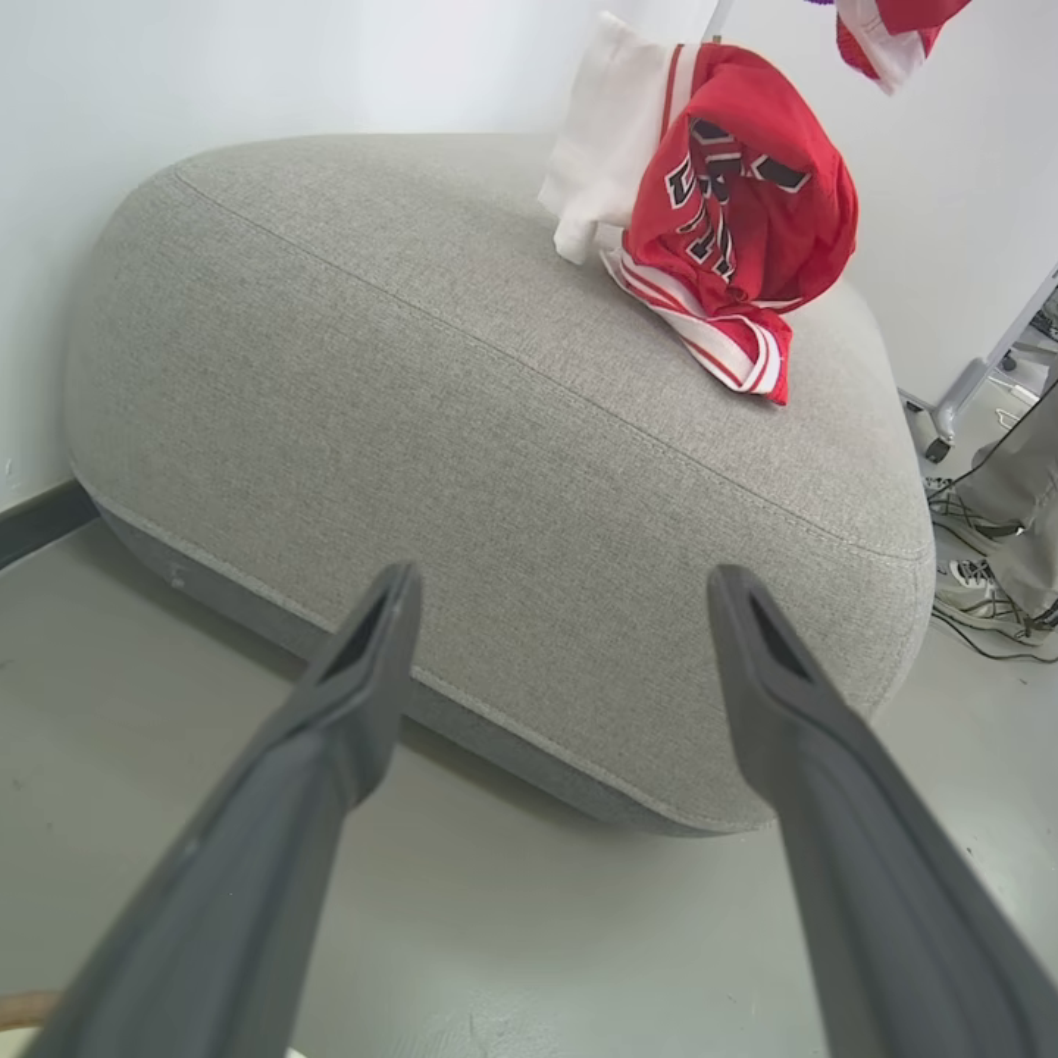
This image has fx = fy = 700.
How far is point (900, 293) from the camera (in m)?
1.683
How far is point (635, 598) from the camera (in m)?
0.403
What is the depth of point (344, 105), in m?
0.609
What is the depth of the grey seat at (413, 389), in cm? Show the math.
Physical span ≈ 54.6 cm
Edge pixels: (108, 227), (913, 655)
Span in pixels = √((913 - 108)² + (655 - 227)²) = 912 px
Depth = focal length · physical span / span in pixels = 700 · 54.6 / 912 = 41.9 cm
